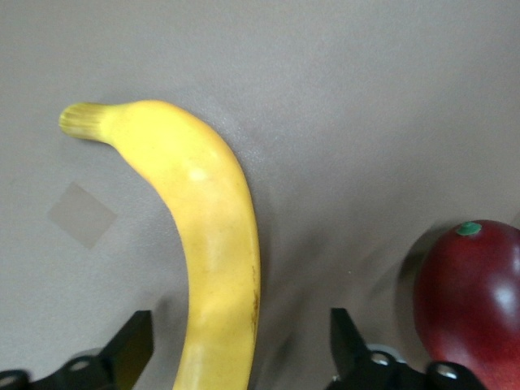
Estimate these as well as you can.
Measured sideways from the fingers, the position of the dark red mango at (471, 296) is 9.2 centimeters right.
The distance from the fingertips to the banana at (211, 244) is 6.0 centimeters.
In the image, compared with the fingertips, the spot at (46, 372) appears lower.
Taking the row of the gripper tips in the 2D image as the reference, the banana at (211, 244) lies above it.
